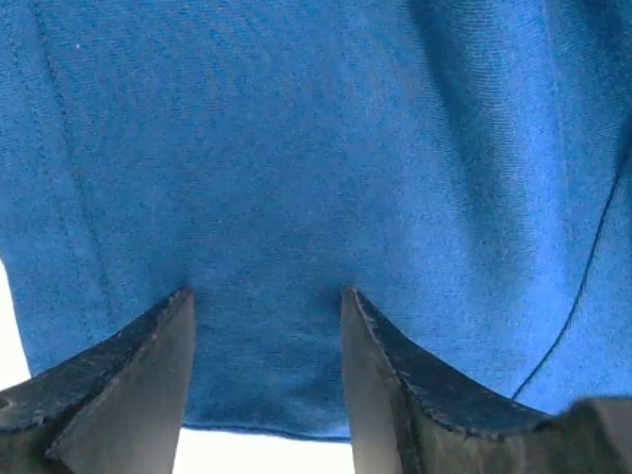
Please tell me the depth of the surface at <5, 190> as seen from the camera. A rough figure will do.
About 13 cm
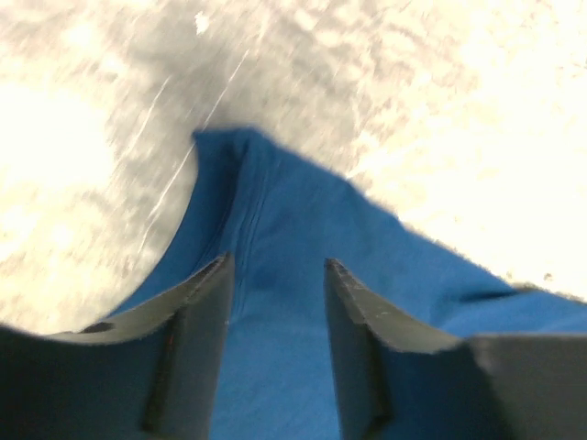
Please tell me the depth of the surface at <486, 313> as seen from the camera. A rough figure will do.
About 29 cm
